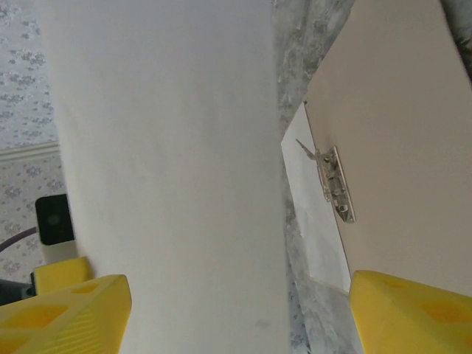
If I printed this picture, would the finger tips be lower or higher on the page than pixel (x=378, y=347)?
higher

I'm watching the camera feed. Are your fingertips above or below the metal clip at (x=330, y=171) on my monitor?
below

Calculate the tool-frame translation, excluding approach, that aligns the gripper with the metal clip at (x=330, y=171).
right: 130 millimeters / down: 92 millimeters

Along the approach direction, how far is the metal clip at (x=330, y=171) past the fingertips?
approximately 298 millimeters

